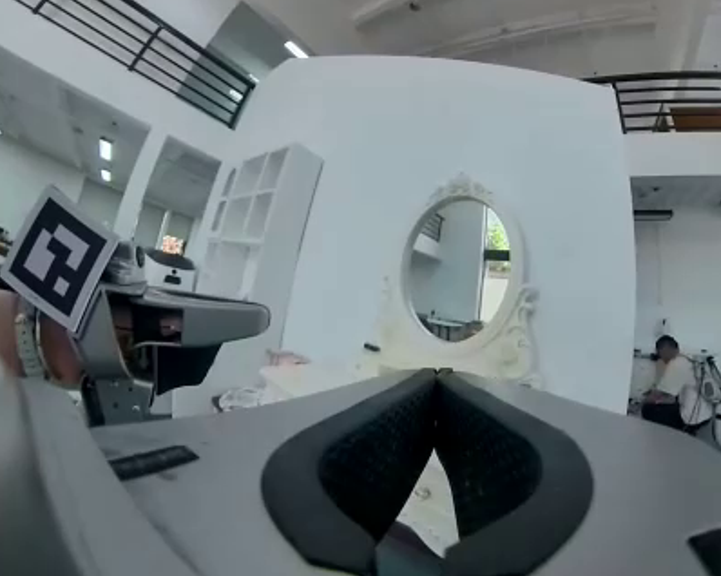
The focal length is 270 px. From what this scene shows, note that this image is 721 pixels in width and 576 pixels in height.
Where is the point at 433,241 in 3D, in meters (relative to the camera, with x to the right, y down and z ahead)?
(0.300, -0.188, 1.097)

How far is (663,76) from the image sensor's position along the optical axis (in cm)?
110.4

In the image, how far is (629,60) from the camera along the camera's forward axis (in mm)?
2156

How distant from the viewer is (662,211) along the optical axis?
1656 millimetres

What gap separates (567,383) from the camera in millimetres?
703

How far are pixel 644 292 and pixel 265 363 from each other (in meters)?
3.58

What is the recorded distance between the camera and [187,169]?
3699 mm

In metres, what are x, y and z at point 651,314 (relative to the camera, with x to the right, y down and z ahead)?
(3.021, 0.471, 1.927)

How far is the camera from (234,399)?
4.563 ft

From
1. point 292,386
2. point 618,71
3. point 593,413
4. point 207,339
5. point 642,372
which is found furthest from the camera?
point 618,71

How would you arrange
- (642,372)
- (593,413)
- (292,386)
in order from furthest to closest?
(642,372)
(292,386)
(593,413)

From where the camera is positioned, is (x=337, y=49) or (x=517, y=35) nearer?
(x=517, y=35)

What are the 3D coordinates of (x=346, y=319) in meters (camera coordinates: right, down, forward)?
(-0.066, 0.151, 1.350)

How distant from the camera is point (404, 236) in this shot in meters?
1.12

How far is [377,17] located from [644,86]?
4719 mm

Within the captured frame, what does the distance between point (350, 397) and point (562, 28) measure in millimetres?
5794

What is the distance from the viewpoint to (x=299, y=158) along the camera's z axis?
1585 mm

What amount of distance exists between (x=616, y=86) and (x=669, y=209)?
155.1cm

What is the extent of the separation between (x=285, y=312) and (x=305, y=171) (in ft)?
2.81

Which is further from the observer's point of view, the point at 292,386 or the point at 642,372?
the point at 642,372

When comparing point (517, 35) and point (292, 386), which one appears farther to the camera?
point (517, 35)

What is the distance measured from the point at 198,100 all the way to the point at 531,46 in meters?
5.59

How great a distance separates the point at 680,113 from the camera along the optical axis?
1091mm
